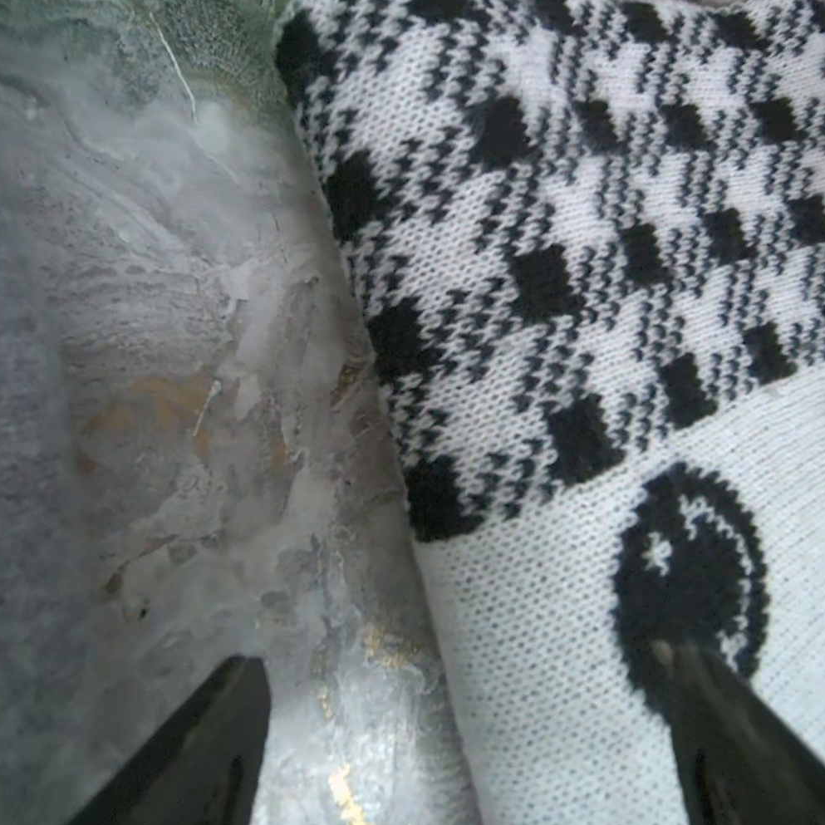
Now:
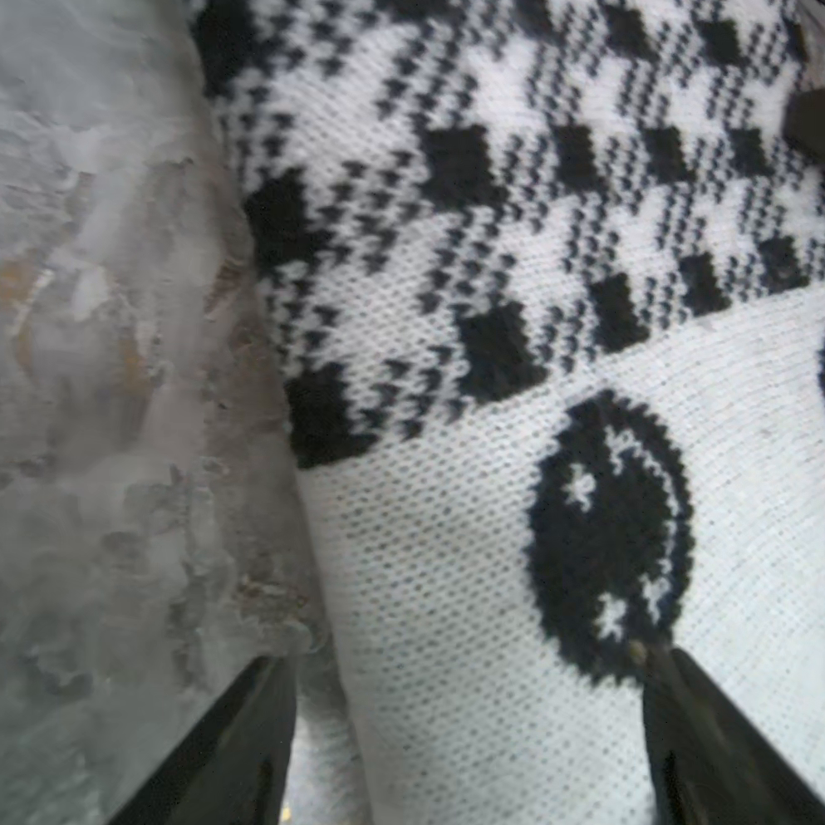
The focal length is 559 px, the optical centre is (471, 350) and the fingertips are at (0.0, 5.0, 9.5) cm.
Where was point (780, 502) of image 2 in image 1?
out of view
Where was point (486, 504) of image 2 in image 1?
[576, 573]
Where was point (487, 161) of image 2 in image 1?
[565, 275]
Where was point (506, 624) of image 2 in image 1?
[597, 677]
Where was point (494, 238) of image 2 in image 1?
[574, 340]
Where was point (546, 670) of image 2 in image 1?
[634, 718]
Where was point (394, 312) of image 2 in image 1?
[493, 413]
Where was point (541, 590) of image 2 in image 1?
[626, 647]
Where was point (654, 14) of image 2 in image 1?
[709, 105]
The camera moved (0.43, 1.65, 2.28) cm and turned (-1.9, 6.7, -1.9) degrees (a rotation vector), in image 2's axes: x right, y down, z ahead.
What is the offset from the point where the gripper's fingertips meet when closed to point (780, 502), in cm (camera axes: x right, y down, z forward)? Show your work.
Match in image 1: out of view, so can't triangulate
Estimated depth ≈ 17.9 cm
Right of the camera ≈ 9.9 cm
Down from the camera ≈ 4.5 cm
From the fingertips = (right, down, depth) − fingertips = (9.9, 4.5, 17.9) − (0.0, 5.0, 9.5) = (9.9, -0.5, 8.4) cm
Is that point where the fingertips would close? no
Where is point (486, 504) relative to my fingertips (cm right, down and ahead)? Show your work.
Match in image 1: (576, 573)
Lens distortion: small, but non-square pixels can throw off triangulation
Estimated depth ≈ 11.8 cm
Right of the camera ≈ 0.3 cm
Down from the camera ≈ 3.0 cm
From the fingertips = (right, down, depth) − fingertips = (0.3, 3.0, 11.8) − (0.0, 5.0, 9.5) = (0.3, -2.0, 2.3) cm
Is that point where the fingertips would close? no
